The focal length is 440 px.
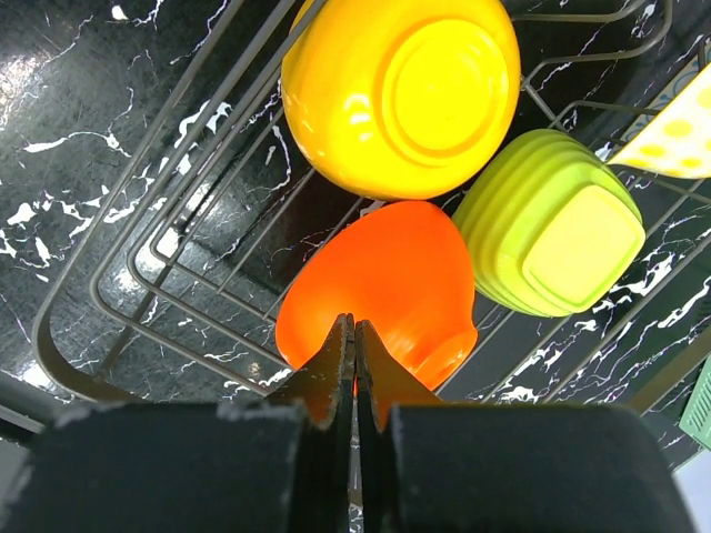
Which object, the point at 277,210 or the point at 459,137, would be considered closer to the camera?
the point at 459,137

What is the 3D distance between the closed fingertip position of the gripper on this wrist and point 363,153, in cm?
7.8

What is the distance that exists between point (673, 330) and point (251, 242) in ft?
1.201

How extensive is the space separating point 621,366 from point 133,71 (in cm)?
42.1

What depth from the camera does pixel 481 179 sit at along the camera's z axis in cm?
24.4

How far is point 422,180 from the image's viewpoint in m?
0.191

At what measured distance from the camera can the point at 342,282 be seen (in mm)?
186

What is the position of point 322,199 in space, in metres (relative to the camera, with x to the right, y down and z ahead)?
(-0.022, -0.042, 0.254)

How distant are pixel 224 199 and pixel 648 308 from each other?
0.342 metres

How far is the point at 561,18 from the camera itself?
9.58 inches

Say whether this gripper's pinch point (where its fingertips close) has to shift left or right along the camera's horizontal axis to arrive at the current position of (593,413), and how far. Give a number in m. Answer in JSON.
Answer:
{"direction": "right", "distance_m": 0.020}

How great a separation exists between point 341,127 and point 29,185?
6.40 inches

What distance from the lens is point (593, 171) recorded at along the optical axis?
220 mm

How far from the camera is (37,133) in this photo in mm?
207

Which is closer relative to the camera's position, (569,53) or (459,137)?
(459,137)

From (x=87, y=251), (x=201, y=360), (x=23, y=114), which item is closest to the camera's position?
(x=23, y=114)

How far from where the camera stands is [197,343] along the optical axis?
27.3 cm

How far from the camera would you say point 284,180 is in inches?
9.63

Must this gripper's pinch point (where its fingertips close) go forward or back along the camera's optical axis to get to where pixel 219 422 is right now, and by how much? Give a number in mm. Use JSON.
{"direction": "back", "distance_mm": 116}

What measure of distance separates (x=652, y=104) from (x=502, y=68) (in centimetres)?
17.8

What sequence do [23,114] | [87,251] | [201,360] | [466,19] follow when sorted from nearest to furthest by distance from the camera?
[466,19] < [23,114] < [87,251] < [201,360]

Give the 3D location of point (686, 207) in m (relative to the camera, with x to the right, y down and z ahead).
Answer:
(0.244, -0.048, 0.322)

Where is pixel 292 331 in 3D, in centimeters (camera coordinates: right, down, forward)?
(-3.0, 2.7, 19.6)

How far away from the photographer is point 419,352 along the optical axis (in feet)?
0.562

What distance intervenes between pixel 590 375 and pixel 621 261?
0.589ft

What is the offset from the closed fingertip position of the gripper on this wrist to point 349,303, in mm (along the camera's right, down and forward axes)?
(-3, -6, 32)
